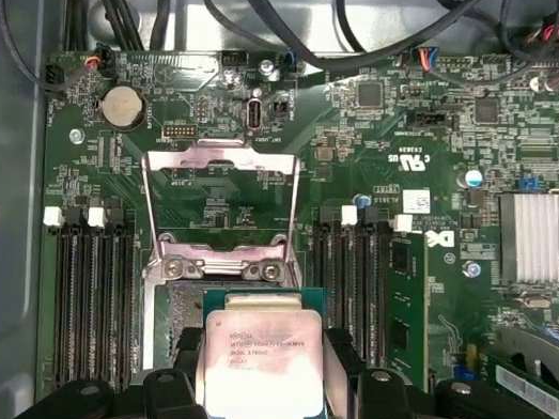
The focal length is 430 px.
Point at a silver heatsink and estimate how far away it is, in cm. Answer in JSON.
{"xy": [542, 226], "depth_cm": 19.5}
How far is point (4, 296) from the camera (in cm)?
18.3
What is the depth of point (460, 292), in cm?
20.3
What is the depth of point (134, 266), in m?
0.205
